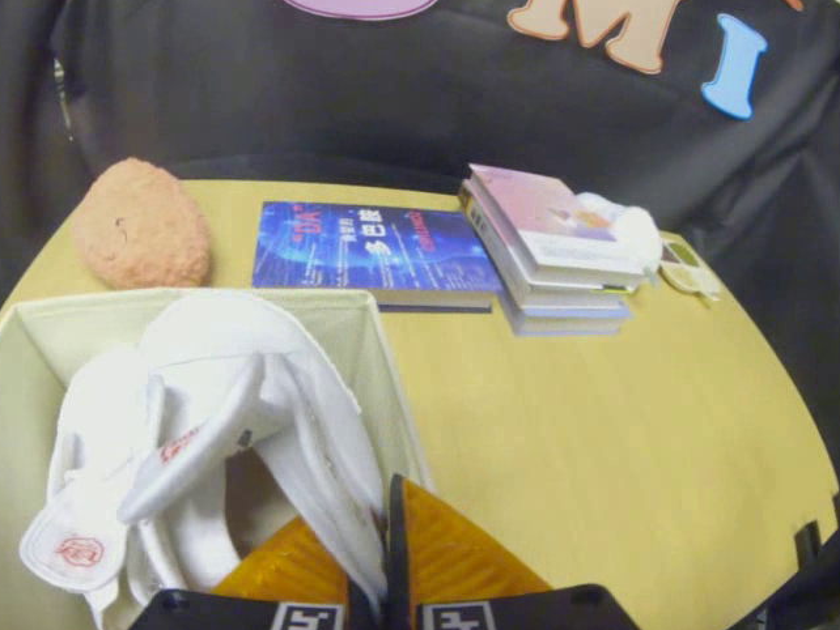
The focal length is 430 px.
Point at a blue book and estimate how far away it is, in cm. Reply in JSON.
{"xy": [404, 254], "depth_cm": 45.6}
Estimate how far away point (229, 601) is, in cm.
6.5
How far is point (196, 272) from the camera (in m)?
0.37
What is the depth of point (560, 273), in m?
0.42
